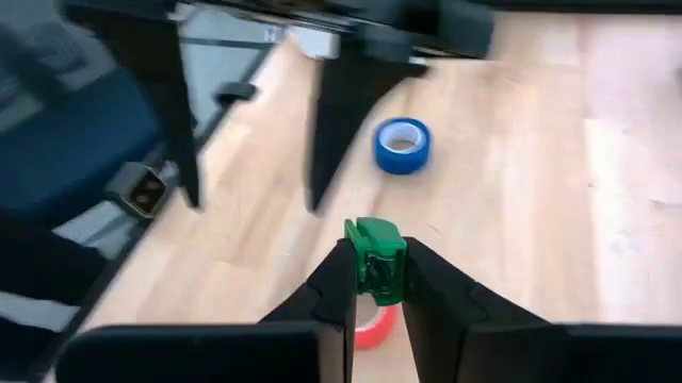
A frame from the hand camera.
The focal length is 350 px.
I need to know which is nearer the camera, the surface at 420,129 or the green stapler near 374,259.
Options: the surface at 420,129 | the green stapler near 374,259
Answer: the green stapler near 374,259
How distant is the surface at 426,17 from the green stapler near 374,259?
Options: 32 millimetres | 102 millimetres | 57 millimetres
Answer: 102 millimetres
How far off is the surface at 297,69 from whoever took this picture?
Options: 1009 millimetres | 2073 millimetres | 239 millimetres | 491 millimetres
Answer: 491 millimetres
